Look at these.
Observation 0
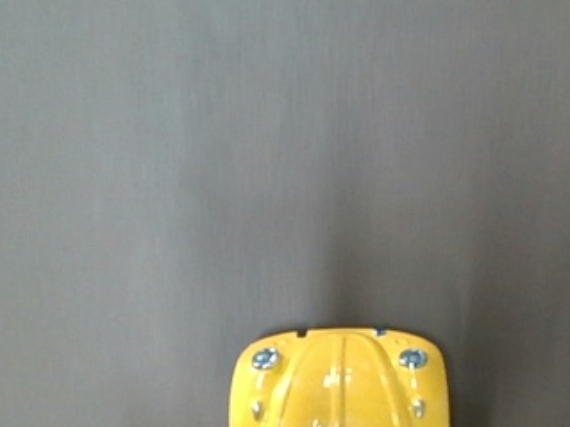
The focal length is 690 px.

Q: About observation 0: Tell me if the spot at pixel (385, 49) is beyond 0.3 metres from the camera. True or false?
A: false
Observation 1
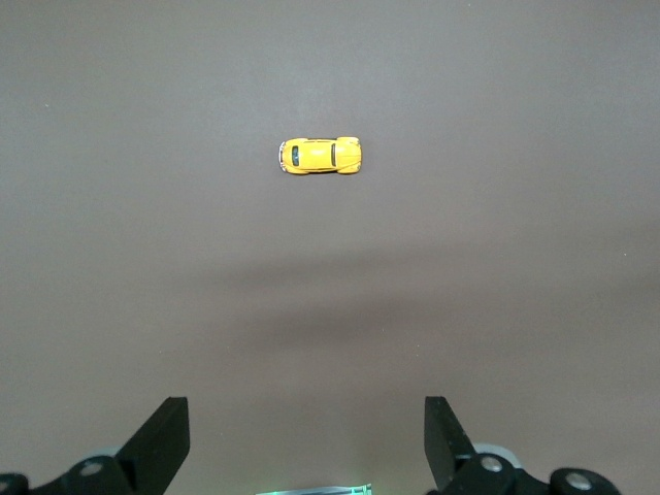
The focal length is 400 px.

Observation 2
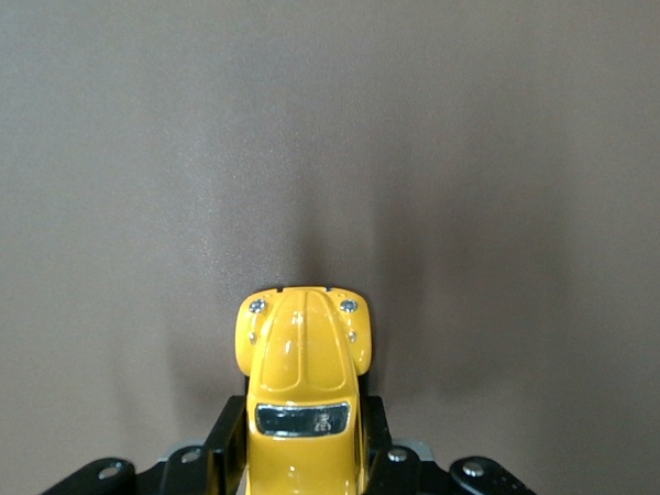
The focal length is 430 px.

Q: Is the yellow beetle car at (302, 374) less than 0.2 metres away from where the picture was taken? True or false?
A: true
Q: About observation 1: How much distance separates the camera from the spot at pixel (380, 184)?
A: 0.561 metres
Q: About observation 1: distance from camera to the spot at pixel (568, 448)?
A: 0.662 metres
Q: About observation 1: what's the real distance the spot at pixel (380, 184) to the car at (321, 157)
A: 0.096 metres
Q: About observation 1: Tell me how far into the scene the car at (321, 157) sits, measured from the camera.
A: 0.519 metres
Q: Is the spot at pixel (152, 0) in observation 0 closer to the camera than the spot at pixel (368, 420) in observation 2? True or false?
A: false
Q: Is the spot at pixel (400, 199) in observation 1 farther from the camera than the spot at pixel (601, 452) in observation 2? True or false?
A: true
